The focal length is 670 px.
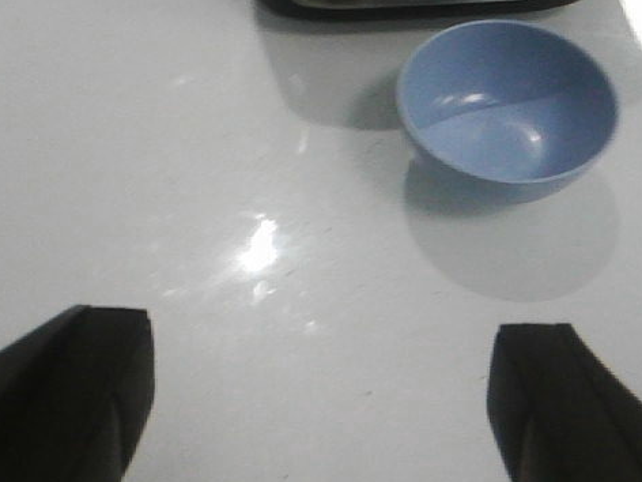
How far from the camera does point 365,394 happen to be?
367 millimetres

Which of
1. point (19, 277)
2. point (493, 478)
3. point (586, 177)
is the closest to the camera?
point (493, 478)

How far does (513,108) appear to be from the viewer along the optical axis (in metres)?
0.463

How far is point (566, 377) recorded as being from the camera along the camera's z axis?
0.094 metres

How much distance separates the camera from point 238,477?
13.62 inches

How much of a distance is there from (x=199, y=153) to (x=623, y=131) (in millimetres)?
297

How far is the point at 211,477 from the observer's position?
346mm

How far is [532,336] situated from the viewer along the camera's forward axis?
10.3 cm

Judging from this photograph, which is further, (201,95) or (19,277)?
(201,95)

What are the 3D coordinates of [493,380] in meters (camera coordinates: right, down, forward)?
(0.028, 0.023, 0.109)

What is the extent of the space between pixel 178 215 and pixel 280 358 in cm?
11.9

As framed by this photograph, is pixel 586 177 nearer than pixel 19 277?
No

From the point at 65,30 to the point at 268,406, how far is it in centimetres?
34.6

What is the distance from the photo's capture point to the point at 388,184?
44.2cm

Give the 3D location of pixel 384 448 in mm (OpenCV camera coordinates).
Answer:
(33, 107, 352)

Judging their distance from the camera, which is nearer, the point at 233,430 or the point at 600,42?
the point at 233,430

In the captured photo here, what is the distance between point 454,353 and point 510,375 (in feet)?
0.943

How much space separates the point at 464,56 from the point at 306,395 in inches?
9.72

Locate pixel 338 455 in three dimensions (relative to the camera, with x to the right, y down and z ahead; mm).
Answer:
(9, 110, 351)

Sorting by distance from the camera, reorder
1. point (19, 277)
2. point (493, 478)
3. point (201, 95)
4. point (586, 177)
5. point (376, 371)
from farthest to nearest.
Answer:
1. point (201, 95)
2. point (586, 177)
3. point (19, 277)
4. point (376, 371)
5. point (493, 478)

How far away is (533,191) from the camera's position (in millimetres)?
383

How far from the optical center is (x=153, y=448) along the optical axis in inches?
13.92

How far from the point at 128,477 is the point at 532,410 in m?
0.301
